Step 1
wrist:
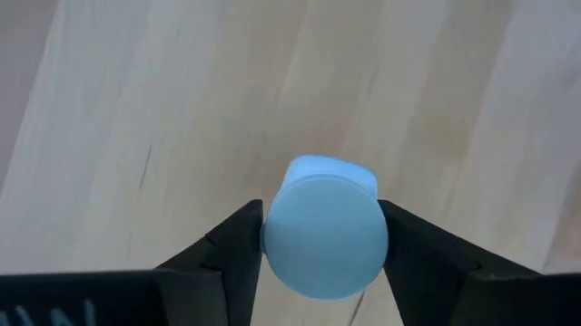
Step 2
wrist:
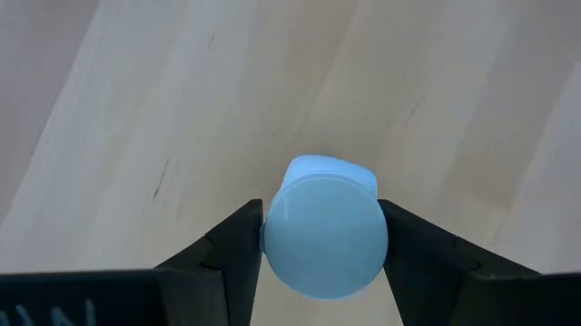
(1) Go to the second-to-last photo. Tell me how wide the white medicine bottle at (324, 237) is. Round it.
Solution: 0.04 metres.
